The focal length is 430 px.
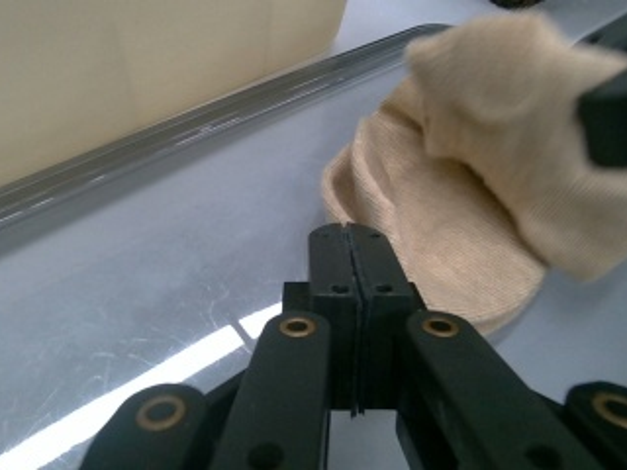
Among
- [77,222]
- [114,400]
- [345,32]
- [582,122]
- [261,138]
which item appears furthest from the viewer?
[345,32]

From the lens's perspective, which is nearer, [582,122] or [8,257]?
[582,122]

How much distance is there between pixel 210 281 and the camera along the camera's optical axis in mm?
133

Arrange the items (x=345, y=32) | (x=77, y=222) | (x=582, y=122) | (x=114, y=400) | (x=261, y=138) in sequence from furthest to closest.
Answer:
(x=345, y=32), (x=261, y=138), (x=77, y=222), (x=114, y=400), (x=582, y=122)

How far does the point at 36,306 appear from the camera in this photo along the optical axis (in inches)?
4.77

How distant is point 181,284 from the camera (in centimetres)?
13.1

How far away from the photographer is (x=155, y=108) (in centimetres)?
15.1

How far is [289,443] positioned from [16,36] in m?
0.118

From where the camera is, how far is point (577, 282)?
0.152 metres

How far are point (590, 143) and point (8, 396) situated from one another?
0.152 metres

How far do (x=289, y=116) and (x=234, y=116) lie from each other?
2.2cm

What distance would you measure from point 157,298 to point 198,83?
0.081m

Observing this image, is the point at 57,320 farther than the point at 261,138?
No

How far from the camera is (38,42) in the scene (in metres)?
0.107

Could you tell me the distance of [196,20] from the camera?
0.136 meters

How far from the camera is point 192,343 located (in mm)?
122

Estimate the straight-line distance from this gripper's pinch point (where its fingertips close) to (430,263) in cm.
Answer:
2.4

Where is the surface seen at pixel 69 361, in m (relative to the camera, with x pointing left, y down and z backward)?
(0.067, 0.035, -0.115)

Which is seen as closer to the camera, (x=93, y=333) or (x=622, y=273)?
(x=93, y=333)

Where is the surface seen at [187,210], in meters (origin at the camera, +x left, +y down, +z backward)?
(0.043, -0.008, -0.145)

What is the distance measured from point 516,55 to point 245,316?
0.097 metres

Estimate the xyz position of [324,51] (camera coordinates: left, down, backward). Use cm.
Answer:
(-0.5, -8.6, -19.9)

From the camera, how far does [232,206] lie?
0.148m

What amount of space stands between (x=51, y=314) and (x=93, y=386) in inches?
1.02

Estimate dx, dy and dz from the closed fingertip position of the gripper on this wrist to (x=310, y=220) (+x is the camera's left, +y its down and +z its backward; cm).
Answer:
(0.7, -1.3, -3.6)

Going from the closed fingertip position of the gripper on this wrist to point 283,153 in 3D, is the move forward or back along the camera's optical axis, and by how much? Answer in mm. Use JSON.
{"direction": "forward", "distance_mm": 50}

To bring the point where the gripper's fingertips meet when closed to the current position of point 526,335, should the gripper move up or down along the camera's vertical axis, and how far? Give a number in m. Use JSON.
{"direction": "down", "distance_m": 0.025}
